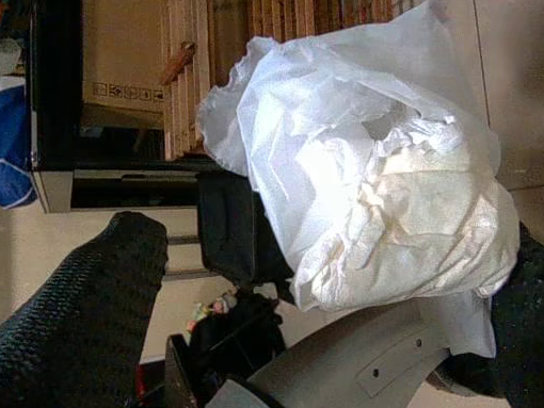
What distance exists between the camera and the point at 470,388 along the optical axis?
35.7 cm

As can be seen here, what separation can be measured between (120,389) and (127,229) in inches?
1.16

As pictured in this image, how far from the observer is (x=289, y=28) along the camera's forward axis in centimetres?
78.2

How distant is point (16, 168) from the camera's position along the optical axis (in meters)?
1.22

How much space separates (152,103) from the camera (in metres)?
0.88

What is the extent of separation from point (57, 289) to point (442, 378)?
0.37 m

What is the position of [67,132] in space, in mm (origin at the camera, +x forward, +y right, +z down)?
(840, -398, -140)

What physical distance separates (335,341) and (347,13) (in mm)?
775

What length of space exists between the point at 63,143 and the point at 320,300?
34.51 inches

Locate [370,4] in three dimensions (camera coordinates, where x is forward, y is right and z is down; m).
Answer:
(0.862, 0.202, -0.409)

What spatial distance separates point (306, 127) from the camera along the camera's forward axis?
0.319 feet

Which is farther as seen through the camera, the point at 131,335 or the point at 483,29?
the point at 483,29

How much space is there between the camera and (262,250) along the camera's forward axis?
82.1cm

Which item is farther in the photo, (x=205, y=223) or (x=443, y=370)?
(x=205, y=223)

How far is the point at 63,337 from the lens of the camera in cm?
6.4

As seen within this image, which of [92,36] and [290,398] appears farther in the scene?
[92,36]

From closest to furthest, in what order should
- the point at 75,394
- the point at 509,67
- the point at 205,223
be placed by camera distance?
1. the point at 75,394
2. the point at 509,67
3. the point at 205,223

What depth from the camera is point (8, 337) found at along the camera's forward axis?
0.06 meters

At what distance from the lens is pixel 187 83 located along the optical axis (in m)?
0.71

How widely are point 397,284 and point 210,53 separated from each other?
64.7 centimetres

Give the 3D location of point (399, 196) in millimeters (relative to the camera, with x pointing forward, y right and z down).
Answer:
(73, 22, -1)

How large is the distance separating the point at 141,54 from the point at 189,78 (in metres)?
0.23

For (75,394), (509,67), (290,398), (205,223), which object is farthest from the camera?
(205,223)
